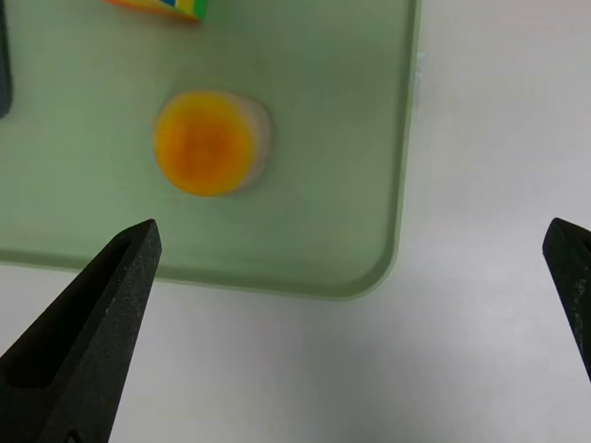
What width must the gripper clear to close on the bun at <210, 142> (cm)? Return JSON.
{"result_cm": 6.3}
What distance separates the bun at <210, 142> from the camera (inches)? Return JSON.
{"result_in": 9.9}
